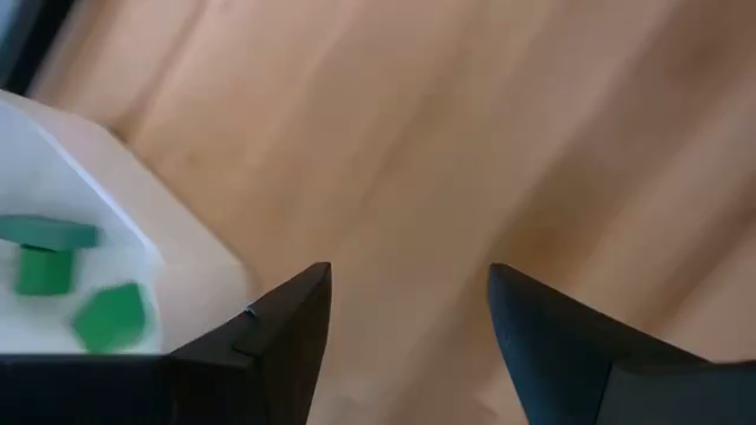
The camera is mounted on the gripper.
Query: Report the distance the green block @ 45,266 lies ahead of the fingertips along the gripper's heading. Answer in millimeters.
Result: Around 121 mm
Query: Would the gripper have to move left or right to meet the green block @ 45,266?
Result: Left
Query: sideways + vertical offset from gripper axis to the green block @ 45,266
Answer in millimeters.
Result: 227 mm to the left, 59 mm down
